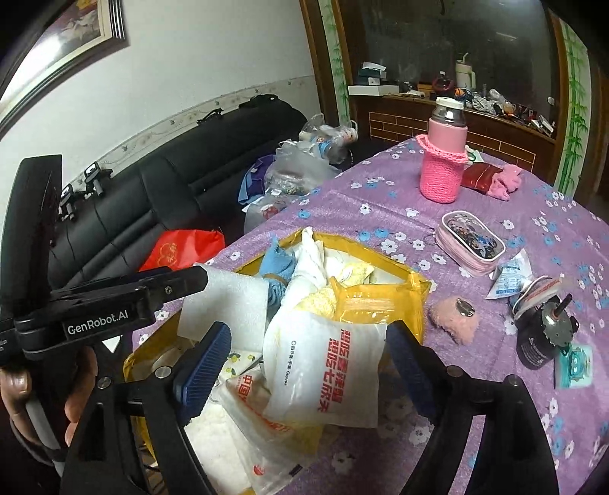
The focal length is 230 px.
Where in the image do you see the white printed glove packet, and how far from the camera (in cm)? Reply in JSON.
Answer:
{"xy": [324, 366], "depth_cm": 13.8}

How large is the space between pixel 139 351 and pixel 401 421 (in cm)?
25.0

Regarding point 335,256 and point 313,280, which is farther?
point 335,256

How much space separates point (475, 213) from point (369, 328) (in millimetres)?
328

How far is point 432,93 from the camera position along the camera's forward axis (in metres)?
0.854

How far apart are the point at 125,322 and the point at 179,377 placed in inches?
1.62

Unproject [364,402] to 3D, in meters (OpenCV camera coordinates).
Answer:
(0.036, 0.091, 0.129)

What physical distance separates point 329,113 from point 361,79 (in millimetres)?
402

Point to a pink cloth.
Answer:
[504, 183]

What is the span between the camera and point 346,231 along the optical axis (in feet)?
1.099

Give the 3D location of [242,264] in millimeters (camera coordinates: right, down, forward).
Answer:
(-91, 4, 316)

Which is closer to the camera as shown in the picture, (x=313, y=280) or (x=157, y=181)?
(x=313, y=280)

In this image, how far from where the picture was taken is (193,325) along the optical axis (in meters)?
0.174

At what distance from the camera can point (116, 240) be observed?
0.755m

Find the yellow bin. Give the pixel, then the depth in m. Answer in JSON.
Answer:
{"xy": [417, 293], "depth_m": 0.174}

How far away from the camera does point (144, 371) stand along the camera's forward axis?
0.564 ft

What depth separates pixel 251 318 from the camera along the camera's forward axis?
0.195 meters

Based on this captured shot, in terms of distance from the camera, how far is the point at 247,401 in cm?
14.8

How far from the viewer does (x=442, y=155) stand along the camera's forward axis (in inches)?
11.49

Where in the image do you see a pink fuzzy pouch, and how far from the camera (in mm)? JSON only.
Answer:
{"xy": [455, 318], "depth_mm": 191}

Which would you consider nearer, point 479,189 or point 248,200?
point 479,189
